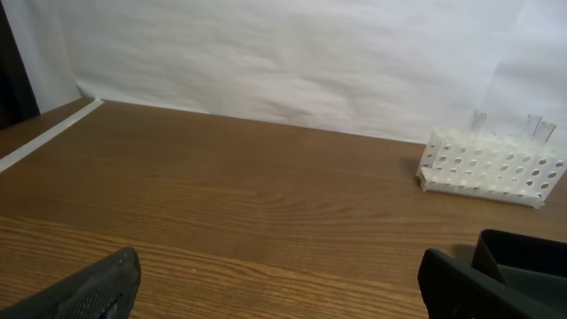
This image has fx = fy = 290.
<question>Find the left/right offset of the white perforated rack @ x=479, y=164 relative to the tips of the gripper.
(A) left by 28.0 centimeters
(B) right by 28.0 centimeters</question>
<answer>(B)</answer>
<question>Along the gripper's axis, how far is the white perforated rack ahead of the jaws?
(A) 7.4 centimeters
(B) 32.3 centimeters
(C) 15.4 centimeters
(D) 67.7 centimeters</question>
<answer>(B)</answer>
